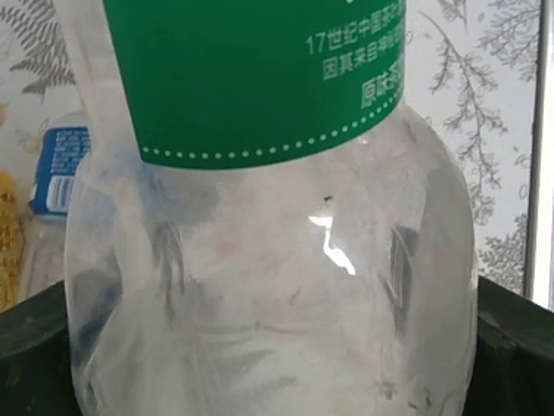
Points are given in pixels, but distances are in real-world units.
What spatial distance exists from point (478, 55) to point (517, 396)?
0.983 feet

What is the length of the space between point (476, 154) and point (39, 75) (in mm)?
276

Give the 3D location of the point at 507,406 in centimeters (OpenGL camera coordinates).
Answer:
(2.9, -2.5, -7.3)

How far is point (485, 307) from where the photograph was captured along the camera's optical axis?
0.089m

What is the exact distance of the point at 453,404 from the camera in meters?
0.079

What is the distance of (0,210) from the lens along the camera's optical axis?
315 millimetres

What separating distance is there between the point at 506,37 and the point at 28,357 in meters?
0.333

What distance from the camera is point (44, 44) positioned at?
0.370m

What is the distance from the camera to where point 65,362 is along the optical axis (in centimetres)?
7.9

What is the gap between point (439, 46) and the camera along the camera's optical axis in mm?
337

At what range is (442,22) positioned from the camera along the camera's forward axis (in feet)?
1.112

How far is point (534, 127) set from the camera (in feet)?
1.063

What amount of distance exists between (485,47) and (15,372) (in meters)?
0.328

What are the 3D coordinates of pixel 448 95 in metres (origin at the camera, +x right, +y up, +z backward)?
(0.100, 0.066, -0.332)

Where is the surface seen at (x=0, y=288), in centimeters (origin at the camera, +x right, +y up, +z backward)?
(-14.6, -4.2, -30.8)

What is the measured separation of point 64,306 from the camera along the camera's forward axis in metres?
0.090
